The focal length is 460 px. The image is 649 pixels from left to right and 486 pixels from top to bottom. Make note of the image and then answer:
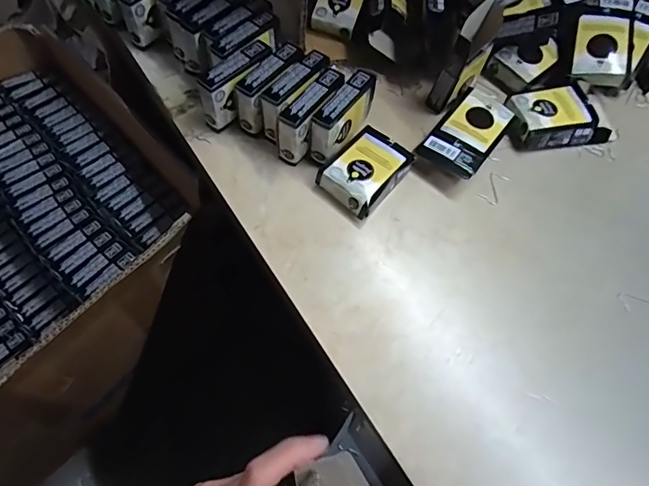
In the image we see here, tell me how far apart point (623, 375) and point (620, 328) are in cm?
3.9

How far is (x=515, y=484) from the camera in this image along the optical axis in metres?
0.321

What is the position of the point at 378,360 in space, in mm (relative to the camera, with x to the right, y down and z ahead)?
(40, 88, 349)

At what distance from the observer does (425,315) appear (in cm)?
36.8

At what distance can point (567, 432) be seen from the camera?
344 mm

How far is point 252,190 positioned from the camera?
15.87 inches

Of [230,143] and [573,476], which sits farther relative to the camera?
[230,143]

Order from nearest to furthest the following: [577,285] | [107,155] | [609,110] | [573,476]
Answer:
1. [573,476]
2. [577,285]
3. [609,110]
4. [107,155]

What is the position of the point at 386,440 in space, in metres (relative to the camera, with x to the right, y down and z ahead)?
(0.043, 0.138, 0.326)

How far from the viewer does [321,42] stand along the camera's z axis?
1.613 feet

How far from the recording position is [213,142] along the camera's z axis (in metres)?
0.426

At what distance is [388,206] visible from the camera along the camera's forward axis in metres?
0.412

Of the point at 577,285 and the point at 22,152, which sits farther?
the point at 22,152

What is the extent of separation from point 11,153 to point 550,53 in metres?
0.611

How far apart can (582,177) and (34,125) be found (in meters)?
0.613

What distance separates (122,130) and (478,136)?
0.393 m

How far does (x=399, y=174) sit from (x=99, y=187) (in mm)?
343

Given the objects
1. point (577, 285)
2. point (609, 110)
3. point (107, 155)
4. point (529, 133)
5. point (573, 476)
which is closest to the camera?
point (573, 476)

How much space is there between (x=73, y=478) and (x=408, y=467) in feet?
2.932

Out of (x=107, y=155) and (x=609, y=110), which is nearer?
(x=609, y=110)

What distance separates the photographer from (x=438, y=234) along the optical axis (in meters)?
0.404

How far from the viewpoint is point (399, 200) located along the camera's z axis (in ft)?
1.364

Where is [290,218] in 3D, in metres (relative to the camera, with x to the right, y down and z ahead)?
(-0.030, -0.022, 0.397)
